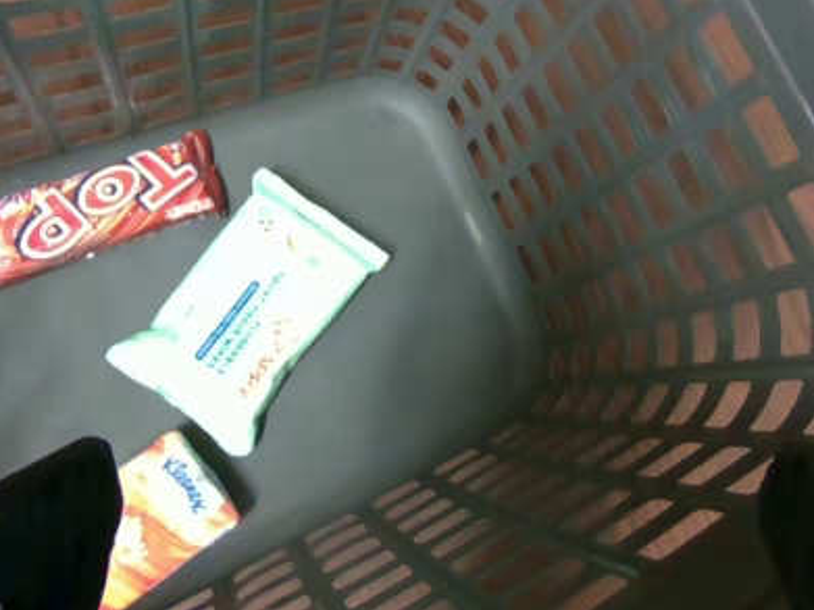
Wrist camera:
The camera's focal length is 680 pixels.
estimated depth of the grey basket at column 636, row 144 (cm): 30
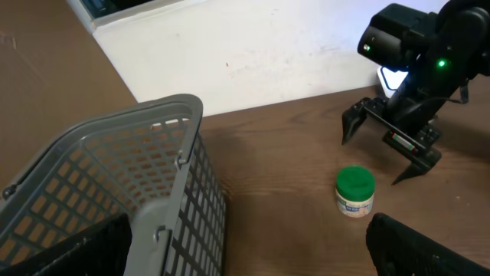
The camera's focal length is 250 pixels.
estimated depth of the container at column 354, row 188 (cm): 44
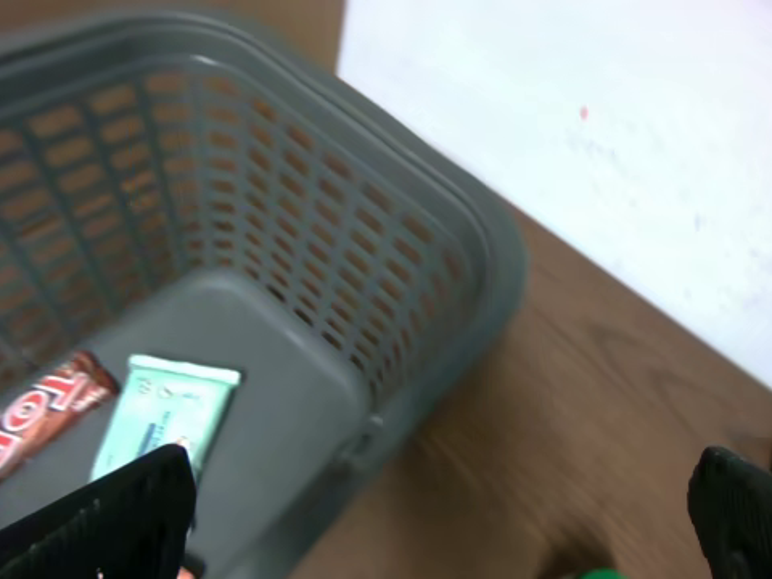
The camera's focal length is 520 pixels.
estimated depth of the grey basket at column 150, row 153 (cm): 38
